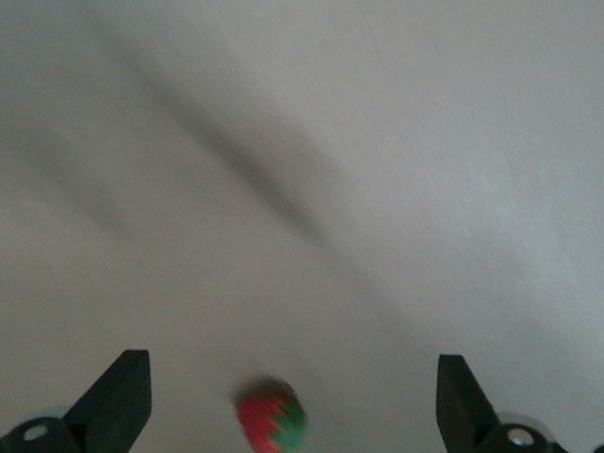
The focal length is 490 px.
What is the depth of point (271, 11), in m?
0.21
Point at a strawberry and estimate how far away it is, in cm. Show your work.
Pixel: (271, 419)
Endpoints: (243, 430), (305, 420)
Apparent size = √((305 − 243)² + (430 − 420)²) = 63 px
Real size ≈ 3.4 cm
Depth = focal length × real size ÷ apparent size = 490 × 3.4 ÷ 63 = 26.4 cm
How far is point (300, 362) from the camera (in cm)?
25.8
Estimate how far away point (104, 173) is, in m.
0.23
